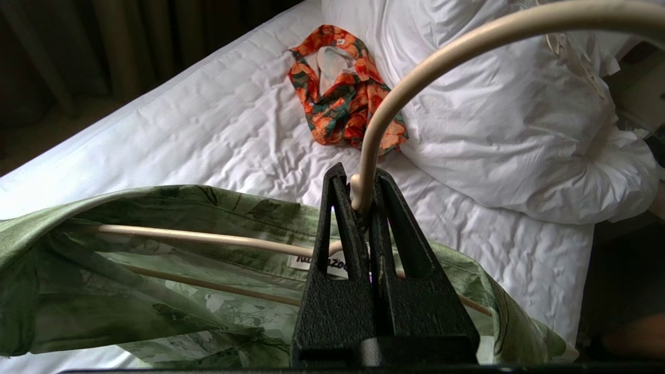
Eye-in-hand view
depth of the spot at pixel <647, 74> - 1.30 m
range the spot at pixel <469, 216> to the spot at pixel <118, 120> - 0.87 m
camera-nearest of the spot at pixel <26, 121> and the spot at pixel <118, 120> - the spot at pixel <118, 120>
